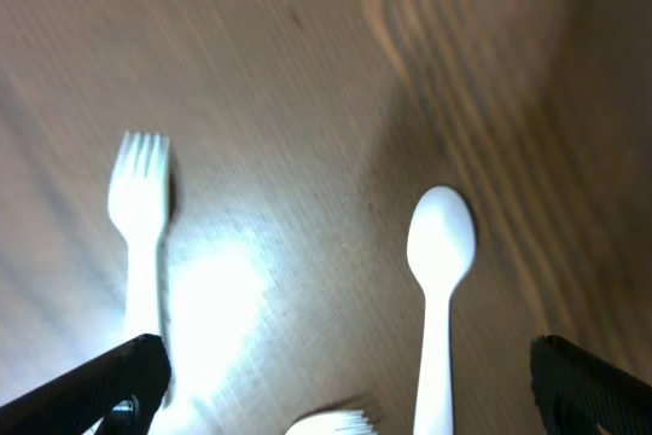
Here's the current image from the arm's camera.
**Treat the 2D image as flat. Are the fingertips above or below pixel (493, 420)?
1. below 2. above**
2

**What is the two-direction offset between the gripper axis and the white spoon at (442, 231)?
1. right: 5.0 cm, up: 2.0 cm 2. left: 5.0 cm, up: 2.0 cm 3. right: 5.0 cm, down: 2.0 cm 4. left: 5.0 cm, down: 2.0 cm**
3

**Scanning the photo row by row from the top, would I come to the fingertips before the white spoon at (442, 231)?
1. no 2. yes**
1

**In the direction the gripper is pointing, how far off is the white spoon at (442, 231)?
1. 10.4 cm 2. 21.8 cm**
1

